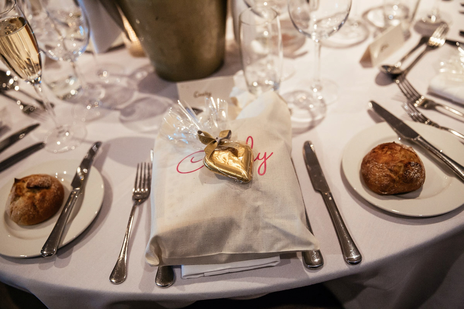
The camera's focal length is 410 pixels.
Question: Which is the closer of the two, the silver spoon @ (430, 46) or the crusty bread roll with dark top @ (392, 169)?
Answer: the crusty bread roll with dark top

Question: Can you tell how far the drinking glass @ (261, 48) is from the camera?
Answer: 69.5 cm

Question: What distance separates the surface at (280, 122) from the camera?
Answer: 58.0 cm

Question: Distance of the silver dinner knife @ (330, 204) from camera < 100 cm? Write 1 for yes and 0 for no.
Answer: 1

